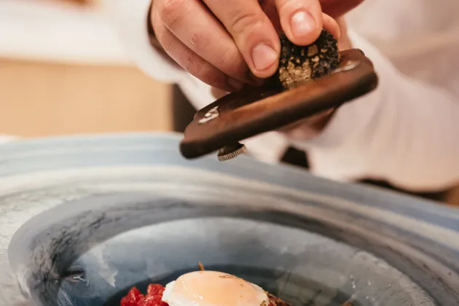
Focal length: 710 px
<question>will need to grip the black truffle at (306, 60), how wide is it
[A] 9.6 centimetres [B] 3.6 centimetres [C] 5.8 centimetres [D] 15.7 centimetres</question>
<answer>B</answer>
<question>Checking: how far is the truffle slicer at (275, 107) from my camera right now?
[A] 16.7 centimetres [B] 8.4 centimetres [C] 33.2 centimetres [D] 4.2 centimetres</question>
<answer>C</answer>
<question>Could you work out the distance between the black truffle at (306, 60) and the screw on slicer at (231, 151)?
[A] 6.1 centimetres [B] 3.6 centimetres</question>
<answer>A</answer>
